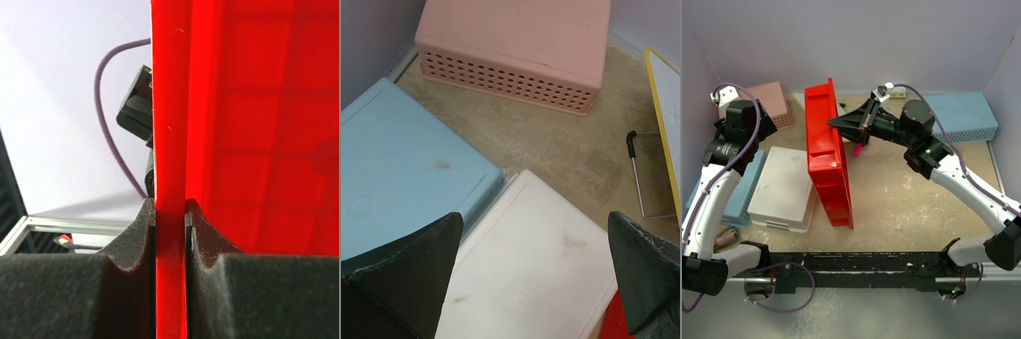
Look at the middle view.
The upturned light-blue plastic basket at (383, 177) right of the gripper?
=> nope
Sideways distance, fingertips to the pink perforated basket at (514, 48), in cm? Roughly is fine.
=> left 4 cm
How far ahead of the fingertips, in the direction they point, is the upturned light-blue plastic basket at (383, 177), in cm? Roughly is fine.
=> approx. 13 cm
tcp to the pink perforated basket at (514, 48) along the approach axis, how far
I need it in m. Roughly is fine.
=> approx. 0.31 m
